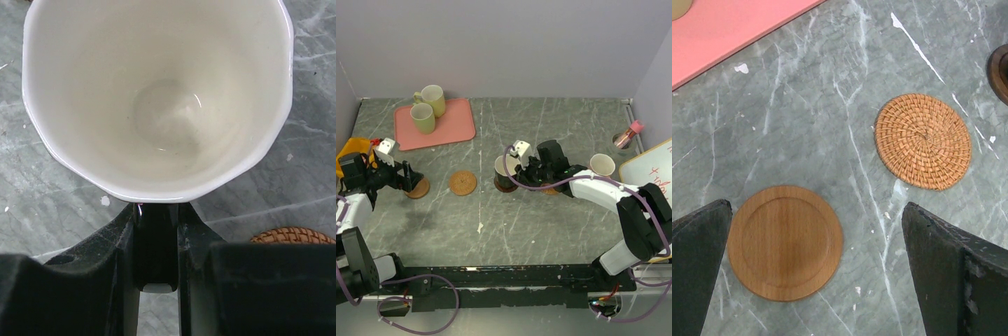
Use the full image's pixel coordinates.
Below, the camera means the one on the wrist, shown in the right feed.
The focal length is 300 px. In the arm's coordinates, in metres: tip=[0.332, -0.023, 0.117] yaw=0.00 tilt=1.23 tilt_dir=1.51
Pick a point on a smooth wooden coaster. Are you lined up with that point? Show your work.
Smooth wooden coaster: at (784, 242)
Where the gripper would land if it went straight down: (800, 231)
Offset right in the picture ~ -0.013 m
Offset up in the picture ~ -0.009 m
Picture right, in the arm's axes = (cos(yaw), sin(yaw)) = (cos(0.00), sin(0.00)) = (1.000, 0.000)
Picture up, in the arm's axes = (-sin(yaw), cos(yaw)) = (0.000, 1.000)
Move = offset right * picture right + offset up * picture up = -0.013 * (1.000, 0.000) + (-0.009) * (0.000, 1.000) = (-0.013, -0.009) m
Goal = tip + move = (0.332, -0.023) + (-0.013, -0.009) = (0.319, -0.032) m
Length of the move = sqrt((-0.013)**2 + (-0.009)**2) = 0.016 m
Lined up (within 0.02 m)? 0.016 < 0.02, so yes
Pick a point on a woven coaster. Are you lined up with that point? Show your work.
Woven coaster: at (923, 141)
Where the gripper would land if it went straight down: (800, 231)
Offset right in the picture ~ 0.114 m
Offset up in the picture ~ 0.088 m
Picture right, in the arm's axes = (cos(yaw), sin(yaw)) = (cos(0.00), sin(0.00)) = (1.000, 0.000)
Picture up, in the arm's axes = (-sin(yaw), cos(yaw)) = (0.000, 1.000)
Move = offset right * picture right + offset up * picture up = 0.114 * (1.000, 0.000) + 0.088 * (0.000, 1.000) = (0.114, 0.088) m
Goal = tip + move = (0.332, -0.023) + (0.114, 0.088) = (0.446, 0.065) m
Length of the move = sqrt(0.114**2 + 0.088**2) = 0.144 m
Lined up (within 0.02 m)? 0.144 >= 0.02, so no
